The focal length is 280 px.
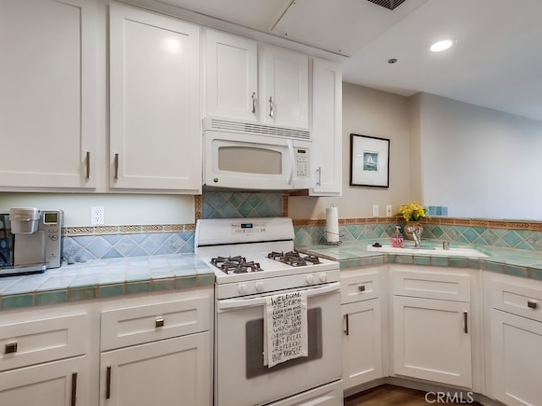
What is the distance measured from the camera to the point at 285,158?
1831 mm

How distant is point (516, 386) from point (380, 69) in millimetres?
2364

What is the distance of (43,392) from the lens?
3.66 feet

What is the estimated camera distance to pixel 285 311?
1.46m

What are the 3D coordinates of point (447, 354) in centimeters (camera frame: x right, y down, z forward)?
(113, 97, 176)

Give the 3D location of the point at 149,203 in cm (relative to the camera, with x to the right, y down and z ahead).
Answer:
(-79, 1, 183)

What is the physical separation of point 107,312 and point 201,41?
5.14 ft

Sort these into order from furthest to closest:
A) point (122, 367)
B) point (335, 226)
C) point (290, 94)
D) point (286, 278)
point (335, 226)
point (290, 94)
point (286, 278)
point (122, 367)

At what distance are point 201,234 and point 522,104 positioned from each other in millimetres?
3907

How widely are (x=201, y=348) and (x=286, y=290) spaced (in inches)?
20.0

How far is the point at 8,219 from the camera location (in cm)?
139

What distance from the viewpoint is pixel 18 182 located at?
51.7 inches

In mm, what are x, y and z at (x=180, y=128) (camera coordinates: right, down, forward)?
(-526, -437, 1624)

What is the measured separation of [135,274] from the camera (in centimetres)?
134

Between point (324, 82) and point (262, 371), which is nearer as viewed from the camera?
point (262, 371)

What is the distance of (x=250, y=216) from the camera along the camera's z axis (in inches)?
83.5

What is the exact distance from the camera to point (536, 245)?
1.91 metres

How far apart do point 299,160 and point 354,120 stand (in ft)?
3.51

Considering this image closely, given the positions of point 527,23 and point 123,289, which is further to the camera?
point 527,23

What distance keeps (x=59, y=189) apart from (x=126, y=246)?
0.51 m

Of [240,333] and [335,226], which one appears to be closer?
[240,333]

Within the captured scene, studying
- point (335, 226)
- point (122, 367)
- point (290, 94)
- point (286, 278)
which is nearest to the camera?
point (122, 367)

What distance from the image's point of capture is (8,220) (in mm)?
1396
